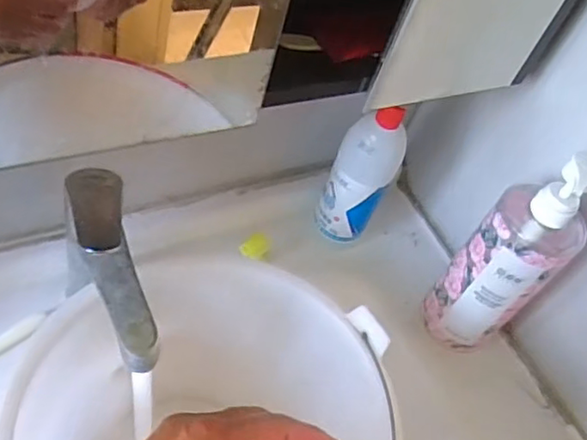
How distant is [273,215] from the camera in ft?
2.272

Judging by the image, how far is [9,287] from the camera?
1.924ft

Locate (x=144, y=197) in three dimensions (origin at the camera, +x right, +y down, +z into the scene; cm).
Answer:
(-15.4, -2.4, 64.1)

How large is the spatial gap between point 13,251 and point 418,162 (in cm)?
46.6

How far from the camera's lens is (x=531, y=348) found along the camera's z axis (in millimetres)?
673

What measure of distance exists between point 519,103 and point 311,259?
279 millimetres

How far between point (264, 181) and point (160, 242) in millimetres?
132

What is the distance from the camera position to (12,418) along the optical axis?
1.442 feet

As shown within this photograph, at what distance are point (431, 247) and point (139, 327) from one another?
40.6 centimetres

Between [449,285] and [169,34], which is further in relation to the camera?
[169,34]

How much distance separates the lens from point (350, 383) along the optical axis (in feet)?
1.795

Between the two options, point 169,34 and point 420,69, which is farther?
point 169,34

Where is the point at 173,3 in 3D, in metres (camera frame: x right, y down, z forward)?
(-0.341, -0.614, 1.754)

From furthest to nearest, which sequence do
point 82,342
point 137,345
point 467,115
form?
1. point 467,115
2. point 82,342
3. point 137,345

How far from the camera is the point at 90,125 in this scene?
0.637 m

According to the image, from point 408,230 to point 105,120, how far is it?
0.375m

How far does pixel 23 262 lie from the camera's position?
1.949ft

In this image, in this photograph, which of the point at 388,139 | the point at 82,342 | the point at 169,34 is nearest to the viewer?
the point at 82,342

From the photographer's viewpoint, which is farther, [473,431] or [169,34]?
[169,34]

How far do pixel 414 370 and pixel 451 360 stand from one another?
0.042 metres

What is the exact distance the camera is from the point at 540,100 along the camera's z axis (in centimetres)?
58.6

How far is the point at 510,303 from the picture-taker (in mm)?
571

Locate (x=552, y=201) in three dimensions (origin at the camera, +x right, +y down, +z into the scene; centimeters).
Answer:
(22.1, -1.6, 51.1)
